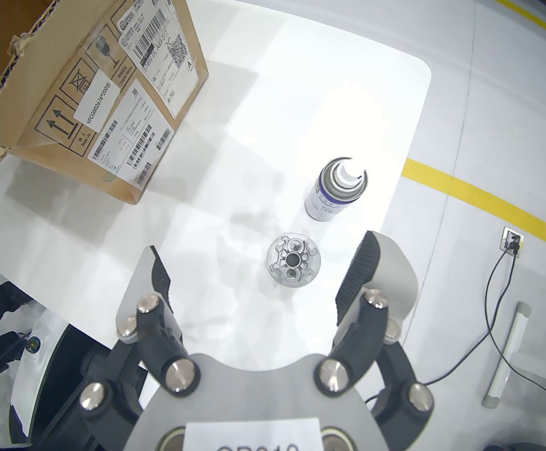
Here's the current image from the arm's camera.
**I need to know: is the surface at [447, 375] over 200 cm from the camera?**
No

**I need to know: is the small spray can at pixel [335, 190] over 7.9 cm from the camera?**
Yes

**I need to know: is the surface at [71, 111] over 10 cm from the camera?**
Yes

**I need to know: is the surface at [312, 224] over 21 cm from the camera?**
Yes

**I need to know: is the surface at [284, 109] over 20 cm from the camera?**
Yes

